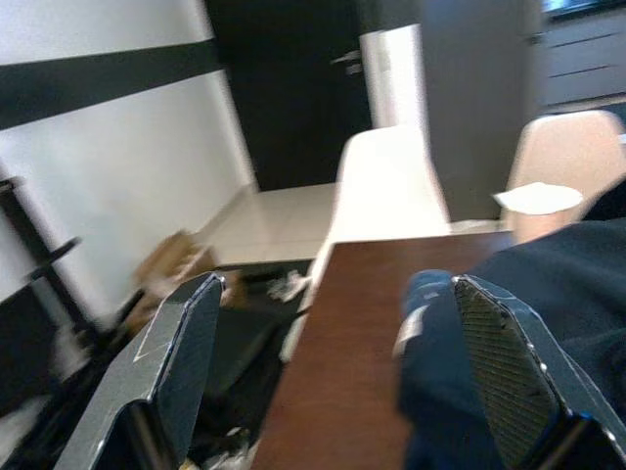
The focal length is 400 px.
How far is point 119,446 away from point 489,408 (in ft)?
0.256

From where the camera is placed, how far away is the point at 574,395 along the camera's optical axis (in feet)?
0.227

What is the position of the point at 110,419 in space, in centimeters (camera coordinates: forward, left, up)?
(6.4, 3.3, -3.0)

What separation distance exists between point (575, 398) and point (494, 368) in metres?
0.022

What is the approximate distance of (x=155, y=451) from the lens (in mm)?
71

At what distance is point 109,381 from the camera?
0.232 ft

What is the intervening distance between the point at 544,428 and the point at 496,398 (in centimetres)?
1.9

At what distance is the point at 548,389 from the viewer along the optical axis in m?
0.071

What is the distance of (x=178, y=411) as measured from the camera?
76mm

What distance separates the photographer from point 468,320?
0.350ft

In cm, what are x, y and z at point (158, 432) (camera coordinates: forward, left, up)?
(6.9, 2.7, -3.5)

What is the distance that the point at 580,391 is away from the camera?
6.9 centimetres

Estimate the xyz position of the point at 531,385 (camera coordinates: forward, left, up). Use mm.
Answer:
(75, -41, -29)

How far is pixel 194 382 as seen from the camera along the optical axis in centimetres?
8.4

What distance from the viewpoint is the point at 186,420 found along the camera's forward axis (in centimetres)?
7.9

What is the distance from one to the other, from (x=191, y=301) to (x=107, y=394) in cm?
2.5
